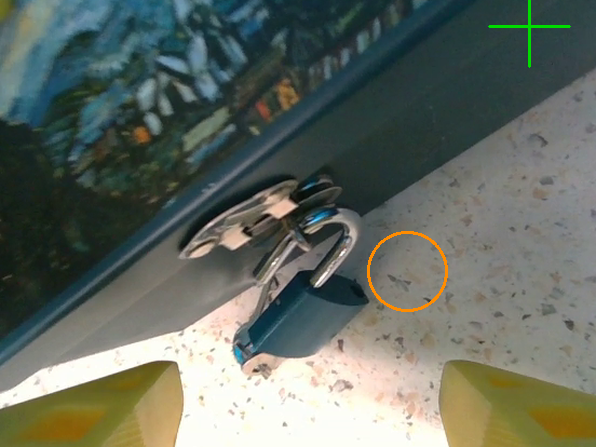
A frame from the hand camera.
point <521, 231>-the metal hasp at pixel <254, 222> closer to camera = The metal hasp at pixel <254, 222>
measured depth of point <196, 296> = 11.3 centimeters
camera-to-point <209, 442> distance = 14.4 centimeters
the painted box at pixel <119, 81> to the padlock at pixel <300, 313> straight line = 6.5 centimeters
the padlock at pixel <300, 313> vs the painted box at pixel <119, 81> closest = The painted box
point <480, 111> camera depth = 8.6 centimeters
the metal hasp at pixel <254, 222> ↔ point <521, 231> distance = 7.4 centimeters
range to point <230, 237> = 6.8 centimeters
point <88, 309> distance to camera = 7.0 centimeters
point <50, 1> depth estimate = 7.1 centimeters
